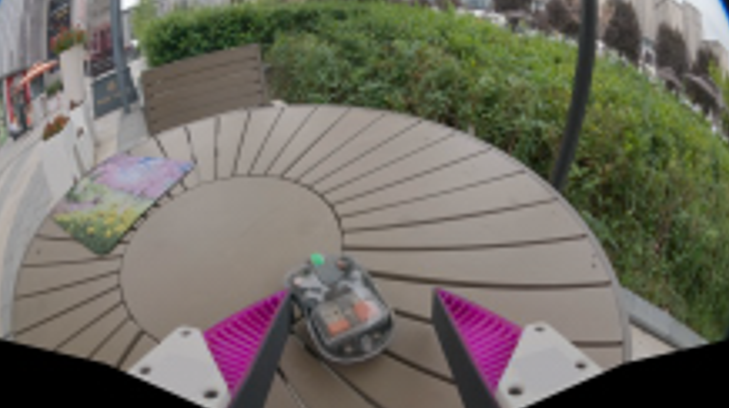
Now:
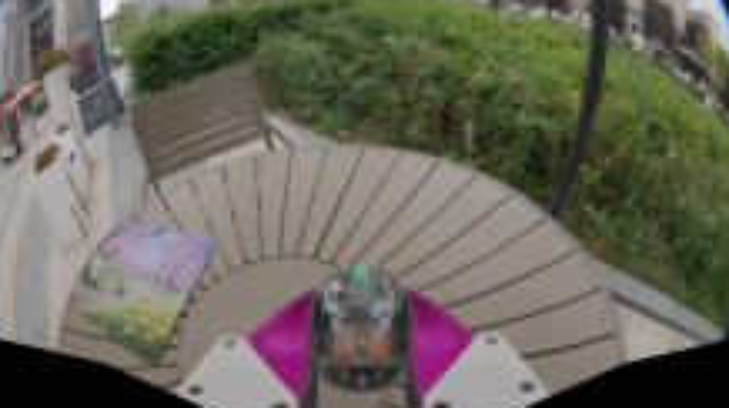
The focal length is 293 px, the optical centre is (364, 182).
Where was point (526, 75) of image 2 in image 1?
[529, 82]
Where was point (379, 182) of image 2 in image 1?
[359, 130]
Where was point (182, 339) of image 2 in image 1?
[136, 236]
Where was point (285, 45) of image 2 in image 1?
[299, 45]
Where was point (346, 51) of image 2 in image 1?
[357, 55]
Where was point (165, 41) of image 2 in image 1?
[183, 32]
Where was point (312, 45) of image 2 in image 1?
[325, 46]
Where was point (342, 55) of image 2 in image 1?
[353, 59]
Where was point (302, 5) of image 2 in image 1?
[319, 9]
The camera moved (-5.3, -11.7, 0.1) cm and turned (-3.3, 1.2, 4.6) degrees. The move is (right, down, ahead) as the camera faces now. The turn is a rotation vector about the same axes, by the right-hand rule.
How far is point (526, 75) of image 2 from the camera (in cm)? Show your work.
In image 1: (529, 82)
Lens distortion: too large to triangulate
Depth ≈ 132.5 cm
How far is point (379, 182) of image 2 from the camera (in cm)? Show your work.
In image 1: (359, 130)
Lens distortion: small
Without the rotation = (359, 130) rotated by (3.3, -1.2, -4.6) degrees = (348, 113)
Parallax in y = 113 - 182 = -69 px
Pixels from centre = 113 - 182 = -69 px
Depth = (focal length × move down - pixels from centre × move ahead) / parallax = (293 × (-11.7) - (-69) × 0.1) / (-69) = (-3428.1 - (-6.9)) / (-69) = -3421.2 / (-69) = 49.6 cm
